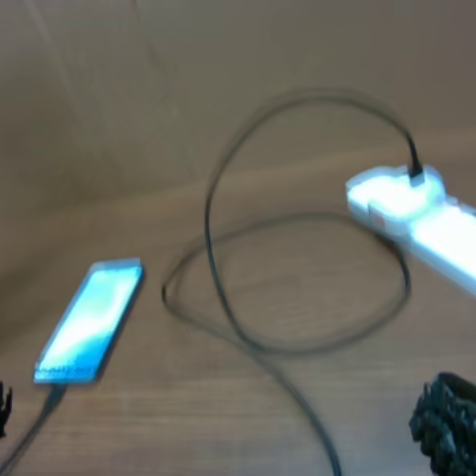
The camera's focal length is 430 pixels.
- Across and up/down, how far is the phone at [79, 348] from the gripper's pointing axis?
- 14.4 cm to the left; 21.1 cm down.
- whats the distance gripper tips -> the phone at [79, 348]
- 37.4 cm.
